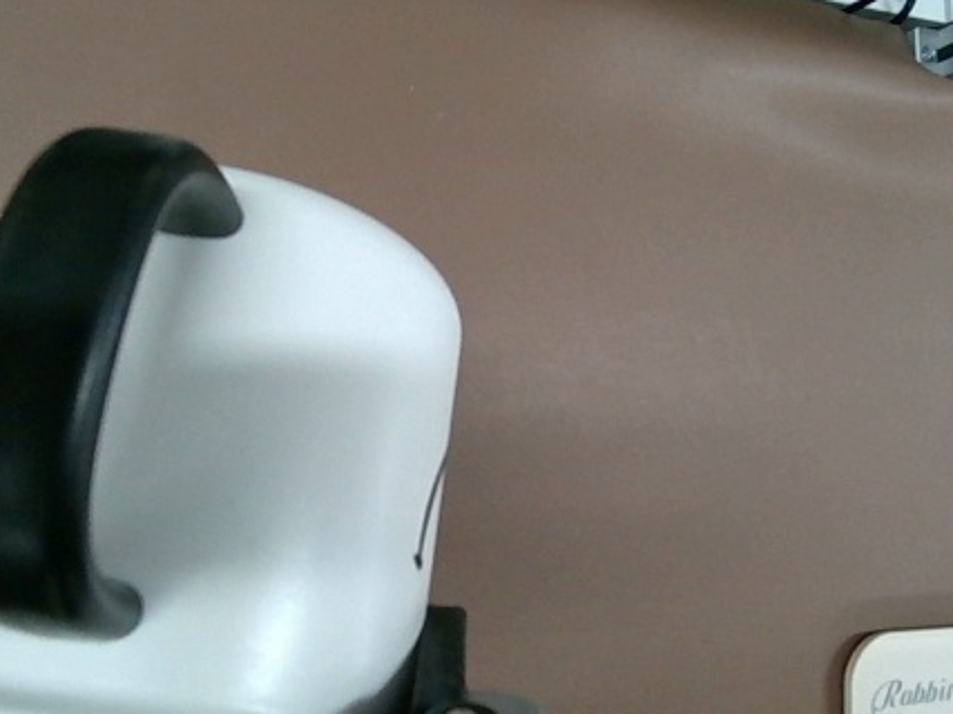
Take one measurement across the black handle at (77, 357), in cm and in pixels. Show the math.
Actual size ≈ 5.3 cm
Opposite edges: (10, 623), (135, 135)
Size in the image = sqrt((135 - 10)^2 + (623 - 135)^2) = 504 px
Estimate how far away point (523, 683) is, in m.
0.497
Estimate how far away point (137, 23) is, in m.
0.450
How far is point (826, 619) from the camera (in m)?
0.573
